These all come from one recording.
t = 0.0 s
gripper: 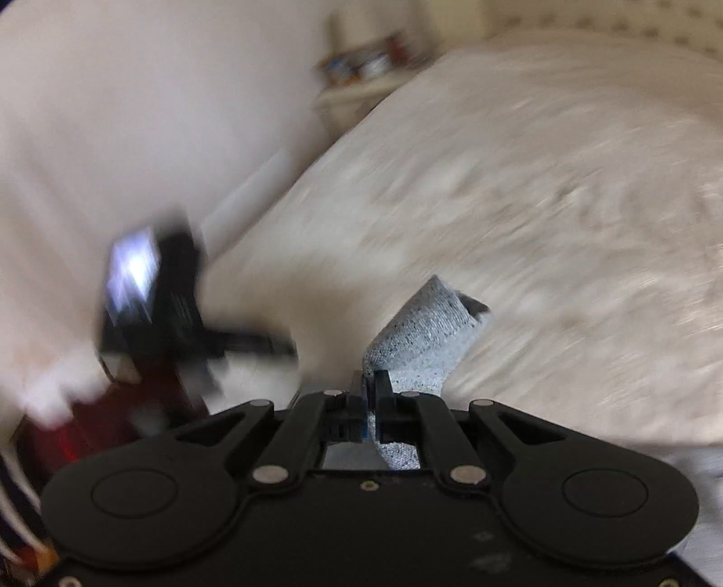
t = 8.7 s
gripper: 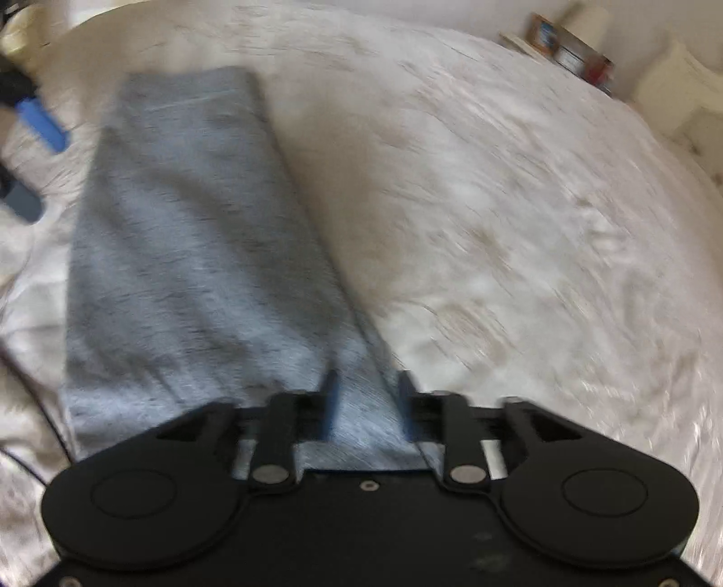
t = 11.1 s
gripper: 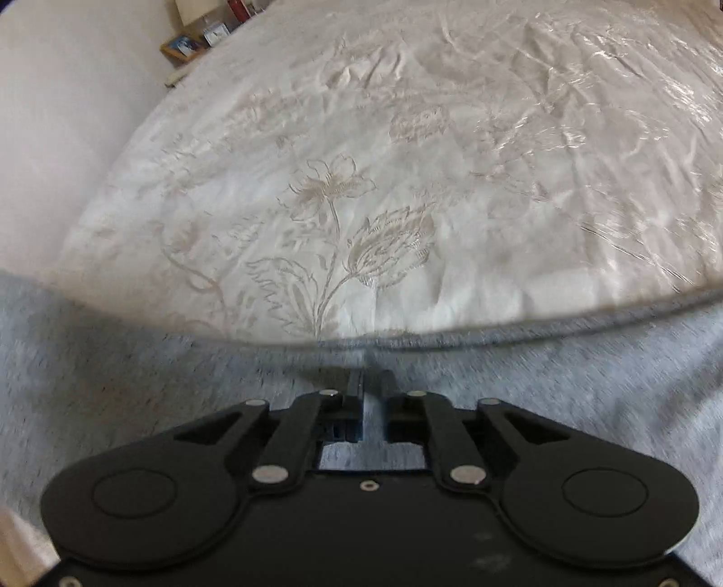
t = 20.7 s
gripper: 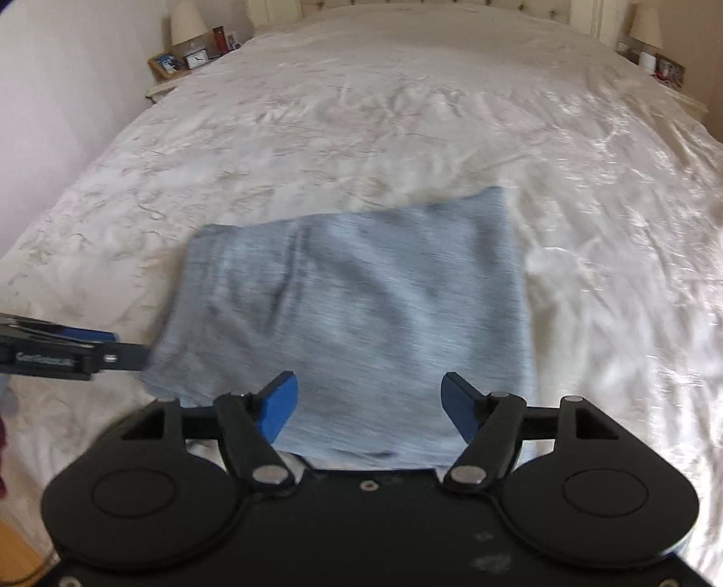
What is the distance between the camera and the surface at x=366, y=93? ~0.60 m
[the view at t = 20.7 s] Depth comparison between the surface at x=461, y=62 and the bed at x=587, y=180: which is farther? The surface at x=461, y=62
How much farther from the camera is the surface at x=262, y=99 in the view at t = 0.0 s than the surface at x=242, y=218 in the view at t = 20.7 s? 0.81 m
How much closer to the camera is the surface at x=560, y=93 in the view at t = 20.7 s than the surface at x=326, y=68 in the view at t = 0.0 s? 0.75 m
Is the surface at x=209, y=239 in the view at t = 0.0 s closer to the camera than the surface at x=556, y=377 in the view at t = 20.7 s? No
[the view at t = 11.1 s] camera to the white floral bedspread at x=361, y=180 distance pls ~0.23 m
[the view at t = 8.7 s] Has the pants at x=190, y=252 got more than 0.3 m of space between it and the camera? No
